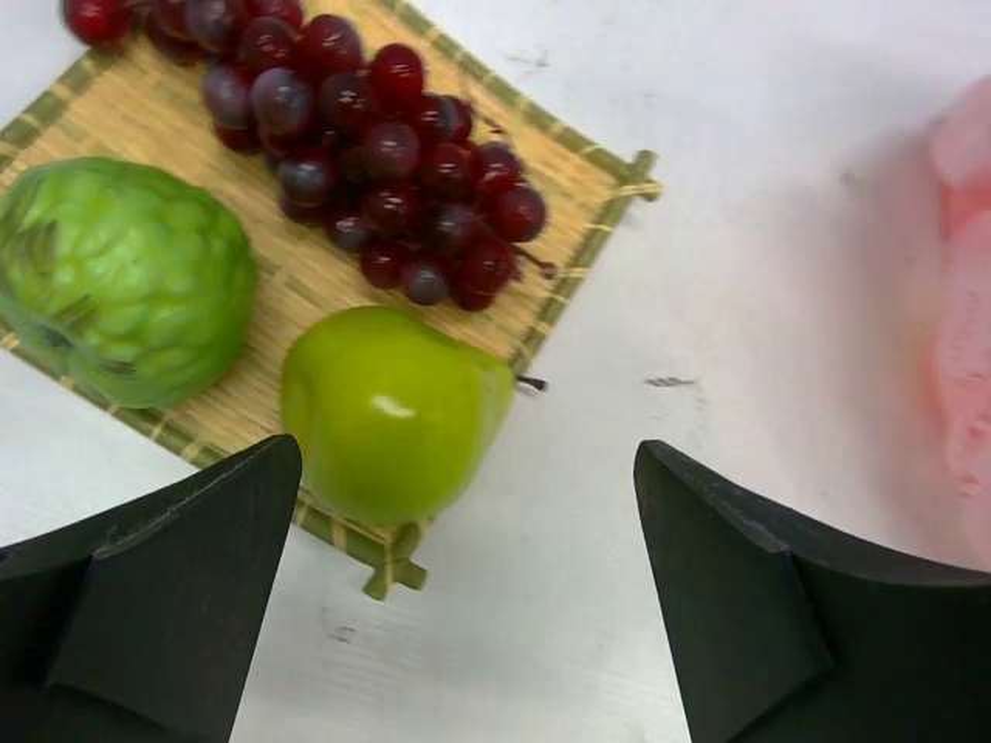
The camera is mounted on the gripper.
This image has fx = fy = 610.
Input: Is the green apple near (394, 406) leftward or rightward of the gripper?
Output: Left
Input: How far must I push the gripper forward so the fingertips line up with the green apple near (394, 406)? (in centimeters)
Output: 2.3 centimeters
